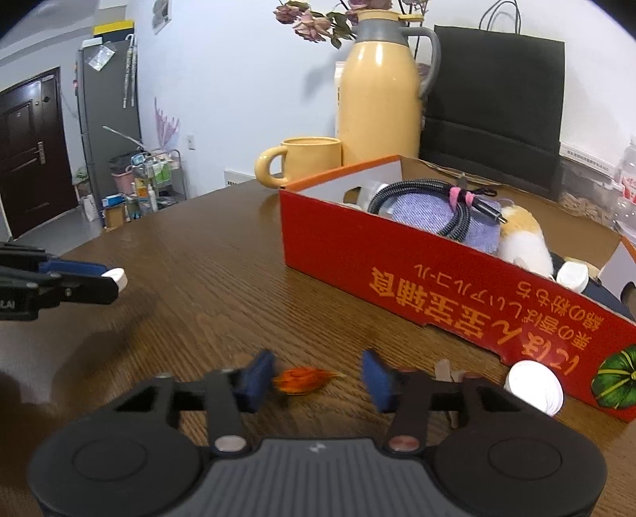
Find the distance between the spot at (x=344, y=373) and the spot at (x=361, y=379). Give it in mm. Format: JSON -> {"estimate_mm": 10}
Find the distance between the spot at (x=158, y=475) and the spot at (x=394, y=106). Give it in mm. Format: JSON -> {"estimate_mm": 467}
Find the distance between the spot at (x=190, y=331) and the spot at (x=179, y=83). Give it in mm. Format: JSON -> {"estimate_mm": 1725}
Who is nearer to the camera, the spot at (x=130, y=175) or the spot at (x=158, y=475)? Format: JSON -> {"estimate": "spot at (x=158, y=475)"}
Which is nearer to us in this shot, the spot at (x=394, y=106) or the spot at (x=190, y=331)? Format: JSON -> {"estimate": "spot at (x=190, y=331)"}
